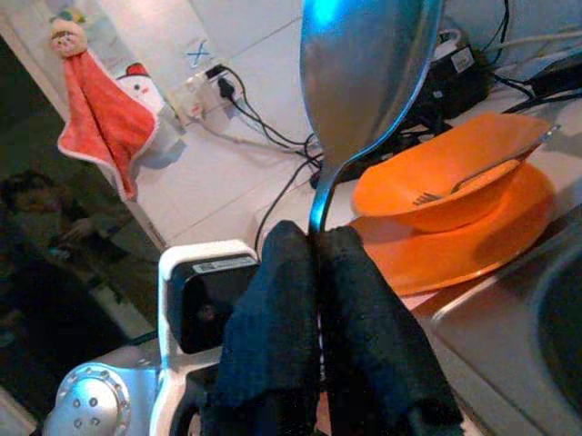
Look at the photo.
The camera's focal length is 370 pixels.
In this image, the depth of the surface at (x=163, y=303) is roughly 7.0in.
In this image, the depth of the bowl seen at (x=436, y=186) is roughly 17.1in.
In this image, the depth of the surface at (x=381, y=171) is roughly 18.3in.
In this image, the depth of the surface at (x=423, y=68) is roughly 3.6in.
In this image, the depth of the surface at (x=565, y=199) is roughly 12.5in.
In this image, the depth of the surface at (x=110, y=409) is roughly 8.7in.
Of the surface at (x=560, y=293) and the surface at (x=92, y=153), the one in front from the camera's view is the surface at (x=560, y=293).
The bowl seen at (x=436, y=186) lies at a distance from the surface at (x=565, y=199) of about 5.4in.
